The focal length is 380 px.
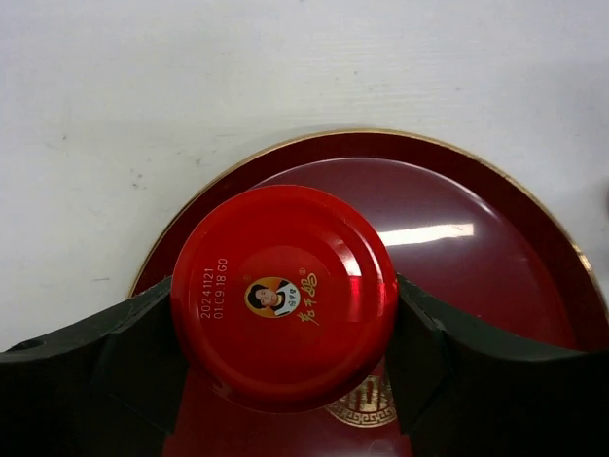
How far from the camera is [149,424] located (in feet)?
0.31

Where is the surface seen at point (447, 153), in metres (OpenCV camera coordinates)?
(0.092, -0.048, 0.243)

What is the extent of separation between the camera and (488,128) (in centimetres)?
27.5

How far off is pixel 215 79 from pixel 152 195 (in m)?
0.09

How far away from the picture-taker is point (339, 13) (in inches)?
11.04

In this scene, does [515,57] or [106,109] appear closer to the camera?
[106,109]

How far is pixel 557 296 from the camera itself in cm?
25.3

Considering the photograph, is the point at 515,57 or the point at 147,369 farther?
the point at 515,57

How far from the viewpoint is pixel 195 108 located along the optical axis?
0.26m

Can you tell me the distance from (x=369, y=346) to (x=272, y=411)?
3.3 centimetres

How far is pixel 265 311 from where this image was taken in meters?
0.11

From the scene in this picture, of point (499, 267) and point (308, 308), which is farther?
point (499, 267)

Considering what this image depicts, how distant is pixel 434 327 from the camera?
8.6 centimetres

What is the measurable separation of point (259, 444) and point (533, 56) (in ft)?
1.10

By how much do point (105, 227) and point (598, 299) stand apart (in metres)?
0.32

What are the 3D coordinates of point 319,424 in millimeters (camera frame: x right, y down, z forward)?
(9, 122, 233)

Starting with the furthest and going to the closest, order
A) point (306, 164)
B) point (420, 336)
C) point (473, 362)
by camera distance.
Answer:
point (306, 164) > point (420, 336) > point (473, 362)

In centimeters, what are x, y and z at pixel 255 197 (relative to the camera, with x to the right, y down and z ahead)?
(-1.5, -0.9, 11.2)

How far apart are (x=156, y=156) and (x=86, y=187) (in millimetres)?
50

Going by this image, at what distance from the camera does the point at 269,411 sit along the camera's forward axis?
0.345 feet

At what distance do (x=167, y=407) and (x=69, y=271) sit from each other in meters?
0.17

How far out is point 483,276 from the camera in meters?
0.25

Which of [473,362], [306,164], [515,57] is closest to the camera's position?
[473,362]
